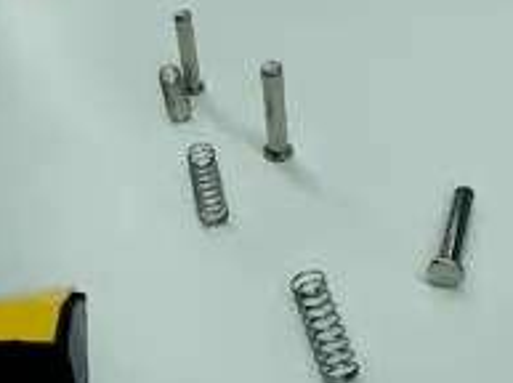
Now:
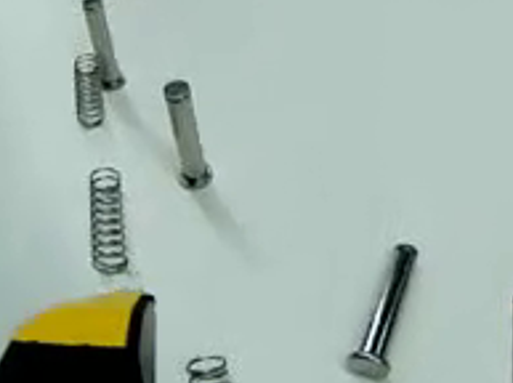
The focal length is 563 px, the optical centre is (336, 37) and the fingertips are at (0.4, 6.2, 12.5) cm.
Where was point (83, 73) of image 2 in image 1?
[168, 81]
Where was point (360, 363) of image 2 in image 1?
[438, 269]
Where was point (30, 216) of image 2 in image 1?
[132, 188]
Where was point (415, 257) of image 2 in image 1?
[472, 199]
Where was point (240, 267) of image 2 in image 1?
[328, 215]
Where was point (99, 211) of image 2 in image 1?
[199, 176]
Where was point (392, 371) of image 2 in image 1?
[465, 277]
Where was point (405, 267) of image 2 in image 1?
[466, 205]
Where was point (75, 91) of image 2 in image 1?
[163, 95]
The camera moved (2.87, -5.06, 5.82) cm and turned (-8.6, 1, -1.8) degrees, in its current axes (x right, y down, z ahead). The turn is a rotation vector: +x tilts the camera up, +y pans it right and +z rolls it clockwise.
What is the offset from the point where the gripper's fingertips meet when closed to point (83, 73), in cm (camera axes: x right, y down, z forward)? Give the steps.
In image 1: (168, 81)
Lens distortion: large, but it has little effect on this depth
With the camera's turn undone = (168, 81) rotated by (8.6, -1, 1.8) degrees = (157, -9)
Disparity in y = -9 - 73 = -82 px
Pixels from centre = -9 - 37 = -46 px
Depth = (focal length · move down - pixels from centre · move ahead) / disparity = (563 · (-5.06) - (-46) · 5.82) / (-82) = (-2848.78 - (-267.72)) / (-82) = -2581.06 / (-82) = 31.5 cm
Right of the camera ≈ -15.2 cm
Down from the camera ≈ 2.1 cm
Offset = (right, down, depth) - fingertips = (-15.2, 2.1, 31.5) - (0.4, 6.2, 12.5) = (-15.6, -4.1, 19.0) cm
Between the fingers? no
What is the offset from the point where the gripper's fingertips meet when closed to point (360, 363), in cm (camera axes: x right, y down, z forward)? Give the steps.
In image 1: (438, 269)
Lens distortion: too large to triangulate
Depth by eye ≈ 18.0 cm
Right of the camera ≈ 0.9 cm
Down from the camera ≈ 11.8 cm
Offset = (right, down, depth) - fingertips = (0.9, 11.8, 18.0) - (0.4, 6.2, 12.5) = (0.5, 5.6, 5.5) cm
Between the fingers? no
